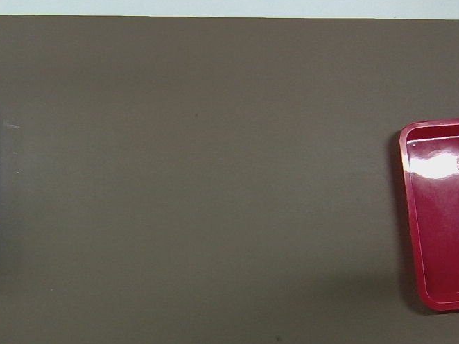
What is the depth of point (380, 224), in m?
0.851
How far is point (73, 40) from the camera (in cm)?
89.1
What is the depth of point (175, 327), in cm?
83.8
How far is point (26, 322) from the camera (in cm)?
84.1
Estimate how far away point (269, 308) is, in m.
0.839
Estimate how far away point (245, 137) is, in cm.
87.3
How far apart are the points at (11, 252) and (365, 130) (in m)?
0.682
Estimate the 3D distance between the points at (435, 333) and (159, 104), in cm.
64.3
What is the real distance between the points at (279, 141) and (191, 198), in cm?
19.3
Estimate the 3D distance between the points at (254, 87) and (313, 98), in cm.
11.1
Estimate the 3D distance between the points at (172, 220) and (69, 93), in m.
0.305
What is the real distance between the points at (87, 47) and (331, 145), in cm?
49.1
